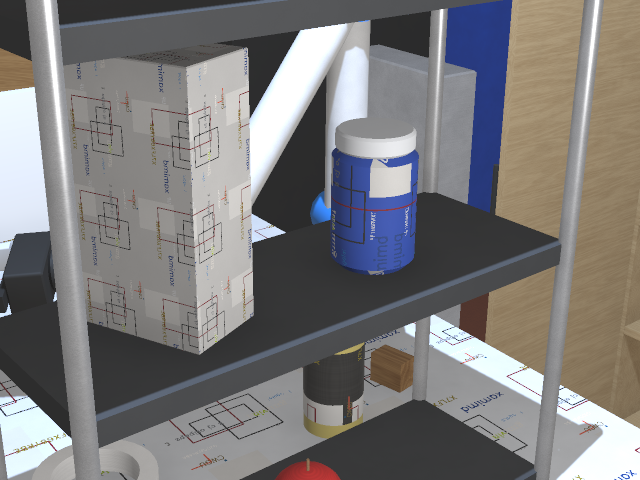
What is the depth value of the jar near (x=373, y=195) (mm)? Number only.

714

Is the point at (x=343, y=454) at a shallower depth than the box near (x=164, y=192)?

No

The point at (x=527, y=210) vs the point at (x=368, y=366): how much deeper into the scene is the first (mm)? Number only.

560

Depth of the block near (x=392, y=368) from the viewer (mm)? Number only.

1038

